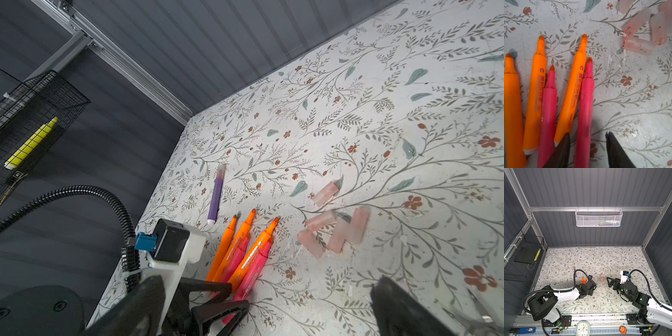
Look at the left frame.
(1) Which way should I jog the tool to line it up with the purple pen at pixel (216, 198), left or right?
Solution: My answer: left.
(2) distance camera the purple pen at pixel (216, 198)
Solution: 0.448 m.
